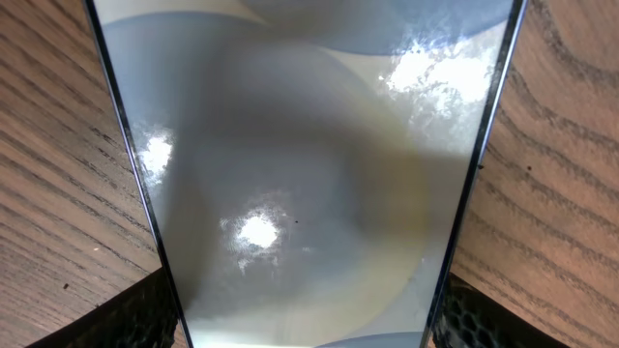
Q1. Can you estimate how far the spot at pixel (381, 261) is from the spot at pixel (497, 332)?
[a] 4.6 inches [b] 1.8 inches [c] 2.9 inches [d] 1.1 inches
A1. d

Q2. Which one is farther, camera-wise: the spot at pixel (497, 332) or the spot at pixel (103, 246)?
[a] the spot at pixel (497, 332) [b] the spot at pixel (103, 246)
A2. b

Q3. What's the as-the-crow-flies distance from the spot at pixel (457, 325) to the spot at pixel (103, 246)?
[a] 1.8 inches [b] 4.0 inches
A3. b

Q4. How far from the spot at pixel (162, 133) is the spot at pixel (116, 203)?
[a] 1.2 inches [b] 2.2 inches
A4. a

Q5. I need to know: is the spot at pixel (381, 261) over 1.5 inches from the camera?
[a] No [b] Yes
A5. b

